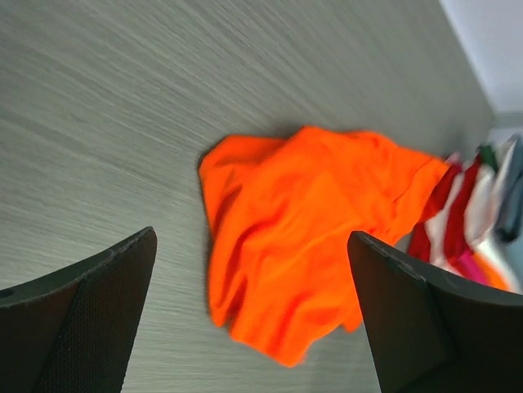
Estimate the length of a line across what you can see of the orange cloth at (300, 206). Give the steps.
True size: about 26.4 cm
Edges: (230, 333), (342, 133)
Size in pixels = sqrt((342 - 230)^2 + (333 - 133)^2) = 229 px
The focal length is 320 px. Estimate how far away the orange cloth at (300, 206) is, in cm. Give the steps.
Depth = focal length * true size / size in pixels = 320 * 26.4 / 229 = 36.9 cm
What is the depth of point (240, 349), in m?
0.359
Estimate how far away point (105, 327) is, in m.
0.098
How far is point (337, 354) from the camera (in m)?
0.475
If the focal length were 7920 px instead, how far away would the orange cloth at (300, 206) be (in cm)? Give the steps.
Depth = focal length * true size / size in pixels = 7920 * 26.4 / 229 = 913.0 cm
